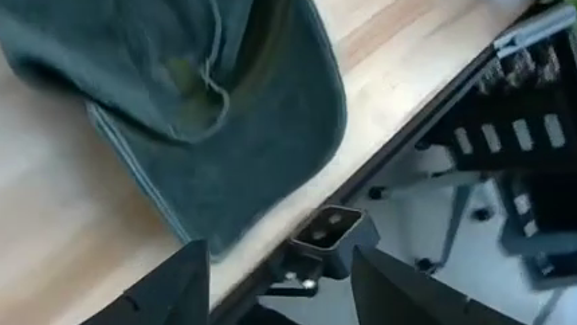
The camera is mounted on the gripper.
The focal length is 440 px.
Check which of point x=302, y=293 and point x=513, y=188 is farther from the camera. Point x=513, y=188
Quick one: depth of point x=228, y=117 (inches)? About 11.1 inches
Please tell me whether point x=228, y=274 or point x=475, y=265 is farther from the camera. Point x=475, y=265
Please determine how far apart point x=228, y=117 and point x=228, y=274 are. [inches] About 4.3 inches
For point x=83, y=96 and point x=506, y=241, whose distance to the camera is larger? Point x=506, y=241
